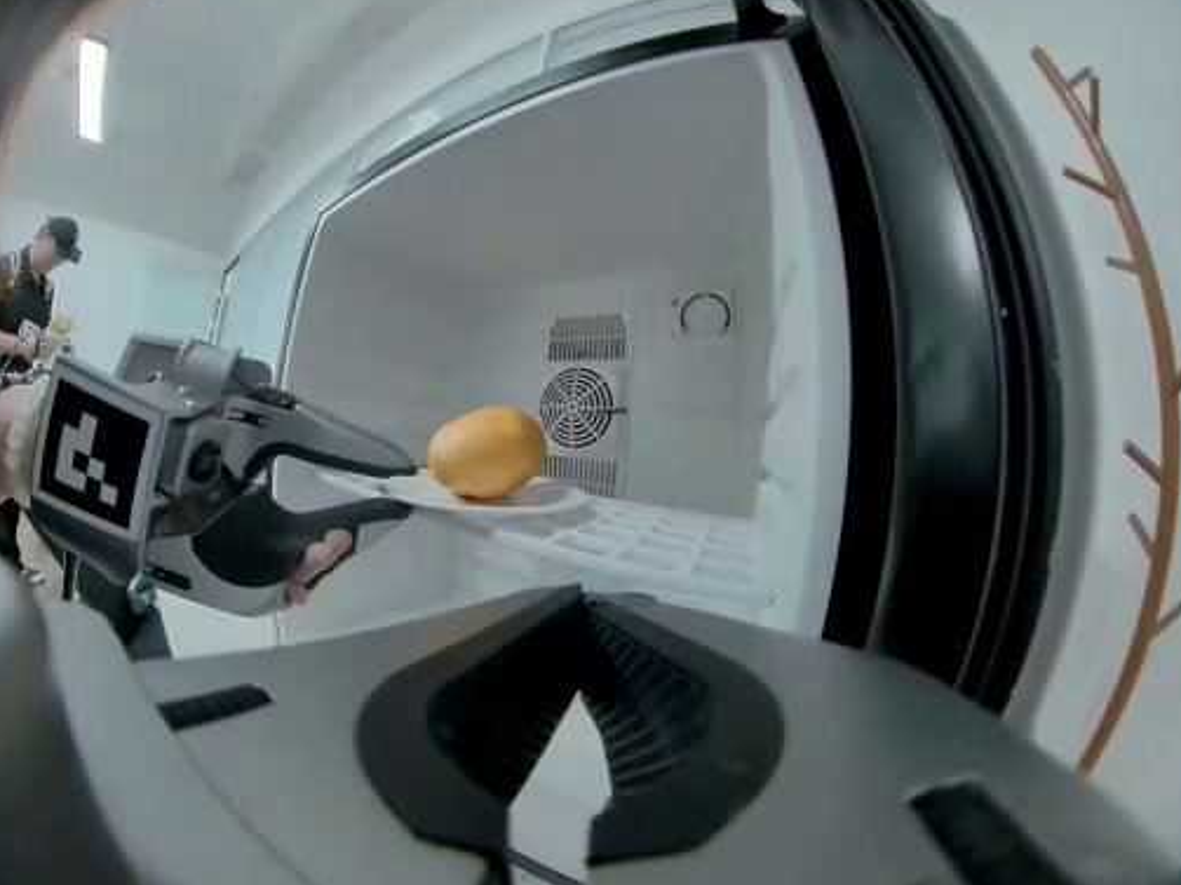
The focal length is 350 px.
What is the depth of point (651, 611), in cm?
9.0
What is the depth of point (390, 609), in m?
0.334
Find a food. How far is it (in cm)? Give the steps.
Pixel: (491, 451)
Edge pixels: (430, 454), (543, 454)
Span in pixels = 543 - 430 = 113 px
Real span: about 7.2 cm
Distance from the camera = focal length * real span / span in pixels = 350 * 7.2 / 113 = 22.3 cm
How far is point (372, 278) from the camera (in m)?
0.306
